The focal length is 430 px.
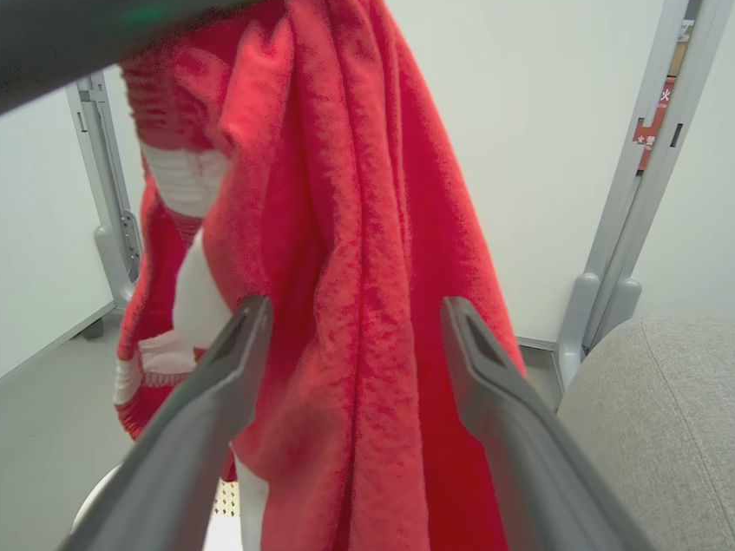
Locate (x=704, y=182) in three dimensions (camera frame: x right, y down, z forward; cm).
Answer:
(52.1, -14.4, 67.8)

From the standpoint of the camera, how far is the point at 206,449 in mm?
71

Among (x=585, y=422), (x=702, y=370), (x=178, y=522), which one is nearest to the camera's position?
(x=178, y=522)

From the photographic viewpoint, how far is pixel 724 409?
34.3 cm

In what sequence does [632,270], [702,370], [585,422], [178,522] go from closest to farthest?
[178,522]
[702,370]
[585,422]
[632,270]

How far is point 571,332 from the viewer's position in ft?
2.710

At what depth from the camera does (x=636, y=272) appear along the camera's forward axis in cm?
76.3

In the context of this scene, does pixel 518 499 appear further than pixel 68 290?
No

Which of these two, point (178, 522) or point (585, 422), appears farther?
point (585, 422)

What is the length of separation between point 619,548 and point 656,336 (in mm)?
477

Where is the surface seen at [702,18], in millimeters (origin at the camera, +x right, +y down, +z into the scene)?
(463, -355, 592)

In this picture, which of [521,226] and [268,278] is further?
[521,226]

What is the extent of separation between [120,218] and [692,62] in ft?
3.546

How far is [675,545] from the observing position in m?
0.284

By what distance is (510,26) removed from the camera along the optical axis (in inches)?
25.33

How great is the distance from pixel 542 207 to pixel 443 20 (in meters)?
0.345

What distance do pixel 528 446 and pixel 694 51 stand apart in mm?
778

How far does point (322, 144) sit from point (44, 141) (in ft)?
2.643

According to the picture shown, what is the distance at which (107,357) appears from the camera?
85.3 cm

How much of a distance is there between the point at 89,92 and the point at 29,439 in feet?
2.084

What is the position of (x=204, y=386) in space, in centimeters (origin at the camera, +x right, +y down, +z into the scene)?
(-3.2, 2.2, 8.1)

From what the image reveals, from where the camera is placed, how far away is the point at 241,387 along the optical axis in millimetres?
86

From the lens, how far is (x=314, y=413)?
0.105 metres
